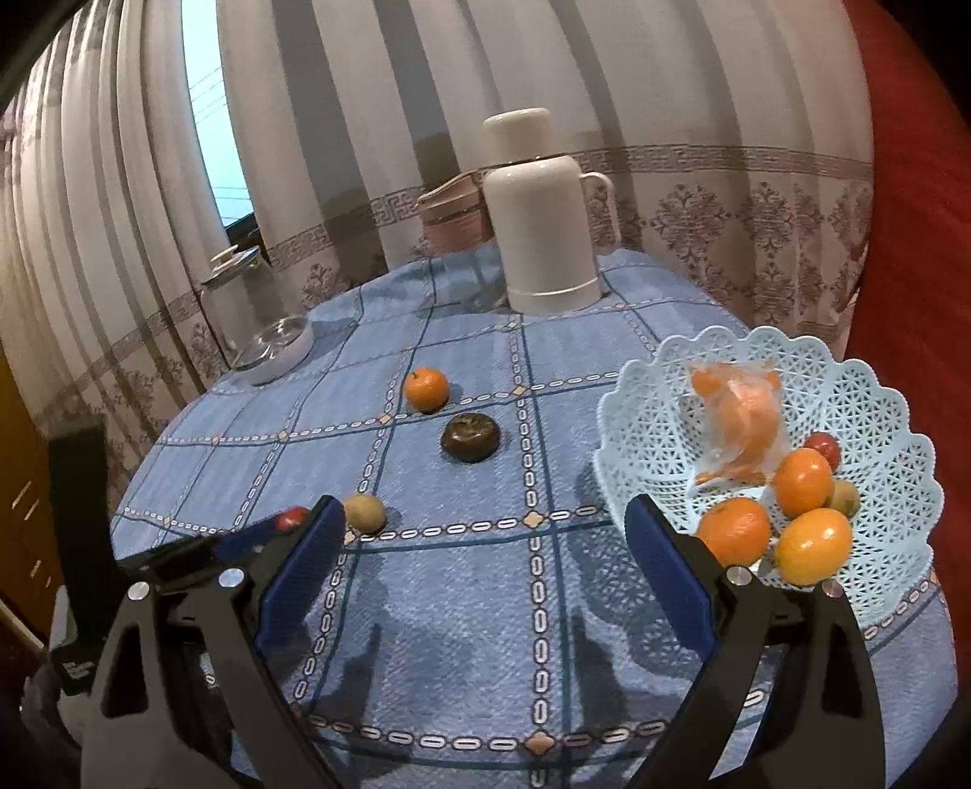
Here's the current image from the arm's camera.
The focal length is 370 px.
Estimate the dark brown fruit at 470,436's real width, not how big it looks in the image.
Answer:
~40 mm
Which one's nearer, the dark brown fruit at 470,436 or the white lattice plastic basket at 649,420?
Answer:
the white lattice plastic basket
